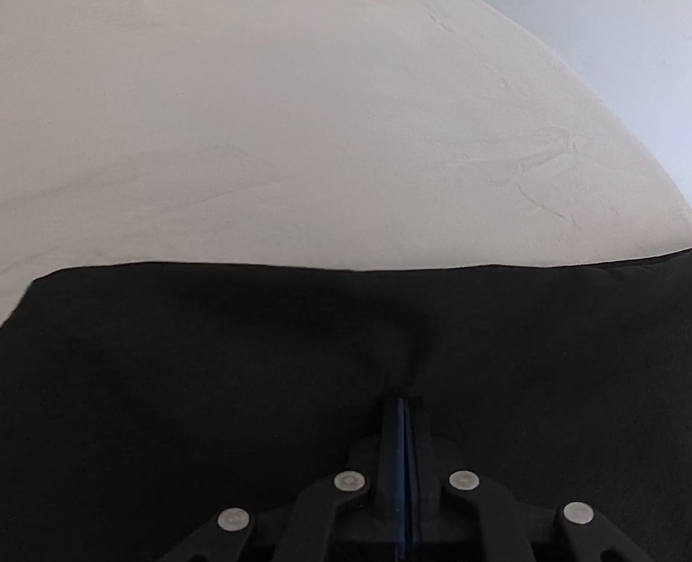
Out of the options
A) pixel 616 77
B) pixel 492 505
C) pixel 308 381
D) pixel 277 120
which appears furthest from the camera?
pixel 616 77

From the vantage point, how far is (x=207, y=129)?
182 mm

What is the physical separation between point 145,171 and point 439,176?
153 mm

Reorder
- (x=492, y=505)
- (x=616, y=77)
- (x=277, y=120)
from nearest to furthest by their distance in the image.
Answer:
(x=492, y=505), (x=277, y=120), (x=616, y=77)

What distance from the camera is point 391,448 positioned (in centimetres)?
9.4

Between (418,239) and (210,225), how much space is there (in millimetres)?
92

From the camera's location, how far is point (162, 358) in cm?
12.7

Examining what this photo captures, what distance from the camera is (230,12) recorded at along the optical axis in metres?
0.28

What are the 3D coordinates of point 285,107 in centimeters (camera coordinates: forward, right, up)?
(20.2, -3.7, 10.1)

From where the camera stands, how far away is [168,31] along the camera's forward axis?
0.24m

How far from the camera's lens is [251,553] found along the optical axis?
0.202 feet

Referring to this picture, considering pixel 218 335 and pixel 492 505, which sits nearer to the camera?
pixel 492 505

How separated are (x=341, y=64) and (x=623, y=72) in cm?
126.7

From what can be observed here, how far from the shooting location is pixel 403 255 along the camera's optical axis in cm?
16.3

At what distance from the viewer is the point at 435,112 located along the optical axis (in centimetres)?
23.1

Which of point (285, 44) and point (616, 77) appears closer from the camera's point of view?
point (285, 44)

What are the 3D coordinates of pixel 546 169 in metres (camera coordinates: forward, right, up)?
(0.229, 0.138, 0.081)

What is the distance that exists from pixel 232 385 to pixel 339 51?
252 mm

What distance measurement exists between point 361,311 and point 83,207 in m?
0.14

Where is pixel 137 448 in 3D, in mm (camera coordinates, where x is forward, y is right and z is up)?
(111, -78, -58)

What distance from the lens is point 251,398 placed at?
0.13 m

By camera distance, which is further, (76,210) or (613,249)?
(613,249)

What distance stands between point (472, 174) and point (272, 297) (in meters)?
0.14
